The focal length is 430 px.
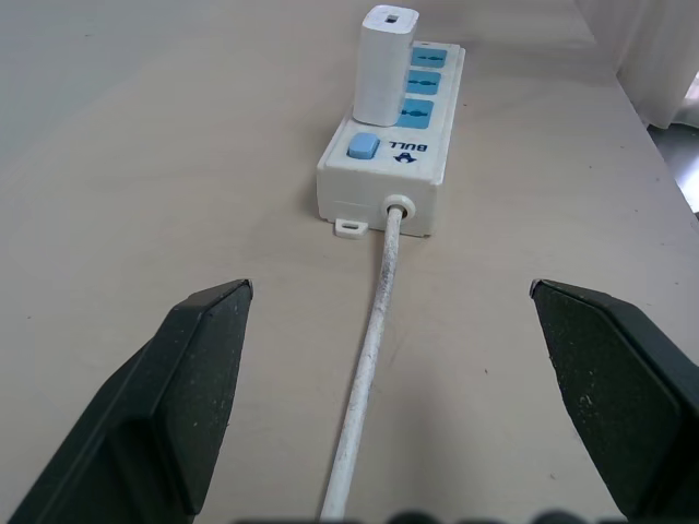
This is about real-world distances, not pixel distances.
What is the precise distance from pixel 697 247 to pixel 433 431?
16.4 cm

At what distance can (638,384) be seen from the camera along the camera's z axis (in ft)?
0.21

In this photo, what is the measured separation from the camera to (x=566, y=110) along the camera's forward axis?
11.47 inches

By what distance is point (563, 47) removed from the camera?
373mm

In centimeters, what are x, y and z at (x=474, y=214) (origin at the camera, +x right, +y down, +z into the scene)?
(6.3, -2.5, 21.7)

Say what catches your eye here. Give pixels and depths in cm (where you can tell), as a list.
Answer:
- cord [365, 371]
- charger [383, 63]: 19.0 cm
- strip [383, 179]: 18.4 cm

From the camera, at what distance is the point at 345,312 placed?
0.17 meters

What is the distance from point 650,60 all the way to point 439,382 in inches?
44.56

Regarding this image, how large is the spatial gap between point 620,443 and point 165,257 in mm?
180

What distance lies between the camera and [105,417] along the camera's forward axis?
0.188 feet

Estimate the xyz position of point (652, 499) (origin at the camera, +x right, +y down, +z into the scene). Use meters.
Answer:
(0.046, 0.036, 0.064)

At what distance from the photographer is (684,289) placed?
0.18 meters

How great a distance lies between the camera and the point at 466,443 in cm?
13.2

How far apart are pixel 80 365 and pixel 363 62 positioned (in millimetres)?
168

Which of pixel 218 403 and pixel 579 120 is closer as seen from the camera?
pixel 218 403

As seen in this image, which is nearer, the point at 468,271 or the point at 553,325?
the point at 553,325

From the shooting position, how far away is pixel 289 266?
189 mm
